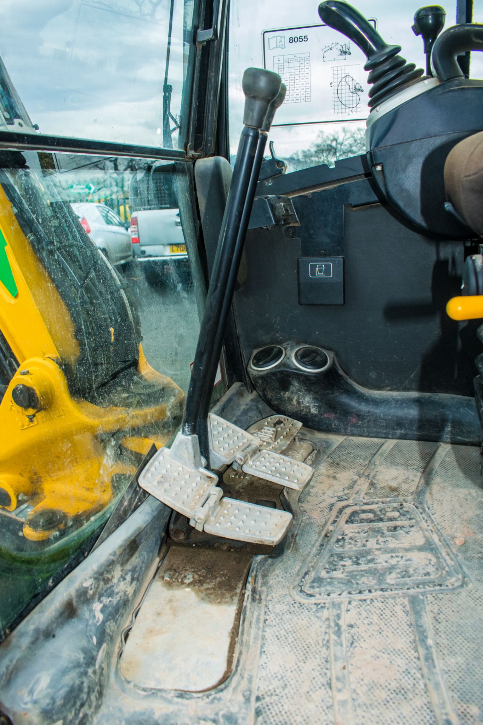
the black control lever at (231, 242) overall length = 578 millimeters.
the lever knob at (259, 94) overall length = 82 millimeters.
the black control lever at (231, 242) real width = 36 millimeters.
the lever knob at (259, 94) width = 55 millimeters.
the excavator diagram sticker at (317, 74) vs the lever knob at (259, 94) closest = The lever knob.
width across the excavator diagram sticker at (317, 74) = 234 millimeters.
